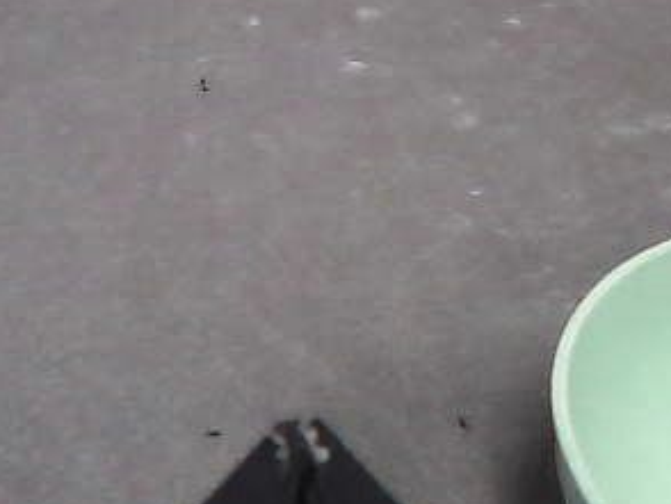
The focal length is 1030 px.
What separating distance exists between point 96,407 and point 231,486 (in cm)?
21.7

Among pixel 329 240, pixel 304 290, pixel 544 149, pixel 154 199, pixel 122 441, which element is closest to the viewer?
pixel 122 441

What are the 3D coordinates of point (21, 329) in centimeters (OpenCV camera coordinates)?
(-10.6, 2.6, 34.9)

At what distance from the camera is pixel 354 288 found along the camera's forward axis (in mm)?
365

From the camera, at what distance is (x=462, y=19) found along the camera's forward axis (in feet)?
1.899

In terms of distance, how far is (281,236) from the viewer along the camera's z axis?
15.54 inches

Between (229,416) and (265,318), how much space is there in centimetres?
4.9

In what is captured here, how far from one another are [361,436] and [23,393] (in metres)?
0.107

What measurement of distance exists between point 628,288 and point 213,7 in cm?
41.8

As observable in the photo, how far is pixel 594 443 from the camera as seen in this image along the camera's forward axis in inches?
8.70

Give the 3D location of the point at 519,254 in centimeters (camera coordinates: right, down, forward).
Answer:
(6.7, 0.1, 38.1)

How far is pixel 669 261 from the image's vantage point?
24.8 centimetres

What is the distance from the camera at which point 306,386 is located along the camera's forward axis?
1.056ft

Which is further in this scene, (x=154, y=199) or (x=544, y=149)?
(x=544, y=149)

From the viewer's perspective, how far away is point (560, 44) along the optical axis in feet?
1.785

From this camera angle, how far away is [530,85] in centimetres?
50.4

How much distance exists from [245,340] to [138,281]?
2.15 inches

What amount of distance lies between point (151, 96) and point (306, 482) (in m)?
0.414

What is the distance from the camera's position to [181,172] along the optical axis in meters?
0.438

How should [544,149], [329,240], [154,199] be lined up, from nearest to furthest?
[329,240], [154,199], [544,149]

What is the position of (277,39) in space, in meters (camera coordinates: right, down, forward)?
(-0.032, -0.115, 0.560)

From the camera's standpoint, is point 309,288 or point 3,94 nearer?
point 309,288

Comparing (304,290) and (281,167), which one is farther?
(281,167)
